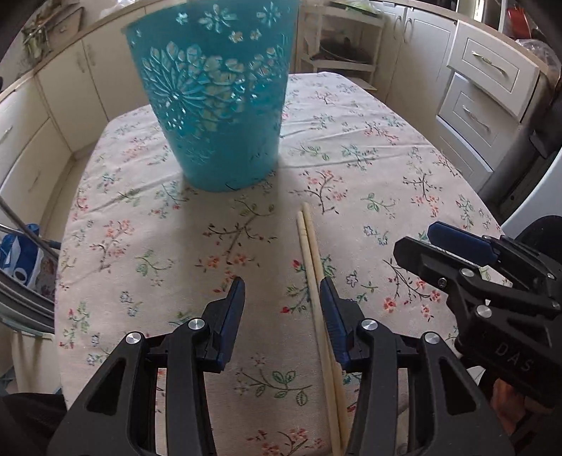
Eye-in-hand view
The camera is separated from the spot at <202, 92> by 10.5 centimetres.
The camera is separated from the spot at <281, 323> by 12.8 centimetres.
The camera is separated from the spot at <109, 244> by 15.2 centimetres.
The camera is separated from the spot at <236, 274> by 14.7 centimetres.
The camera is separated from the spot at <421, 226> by 17.2 centimetres.
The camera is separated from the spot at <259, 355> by 11.6 centimetres.
